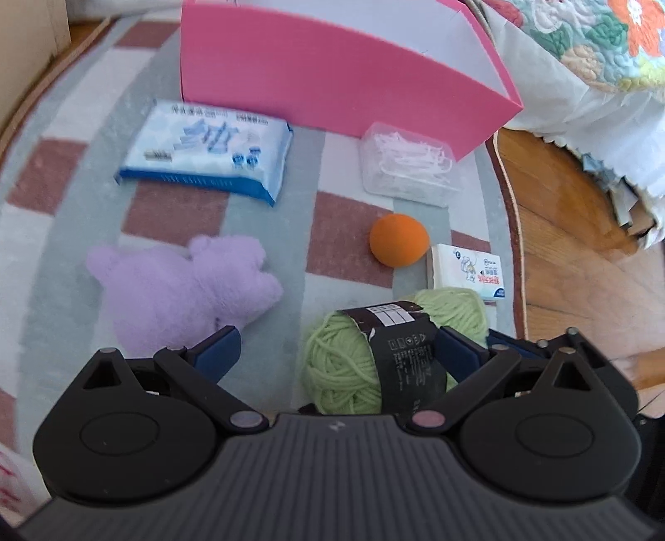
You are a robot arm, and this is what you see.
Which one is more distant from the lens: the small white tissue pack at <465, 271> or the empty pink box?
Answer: small white tissue pack
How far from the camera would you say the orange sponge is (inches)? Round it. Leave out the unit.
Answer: 8
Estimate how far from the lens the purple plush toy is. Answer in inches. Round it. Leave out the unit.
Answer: 6
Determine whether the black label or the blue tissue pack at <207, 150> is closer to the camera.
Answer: black label
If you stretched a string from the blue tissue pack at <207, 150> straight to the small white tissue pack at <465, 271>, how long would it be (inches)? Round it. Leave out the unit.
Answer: 9
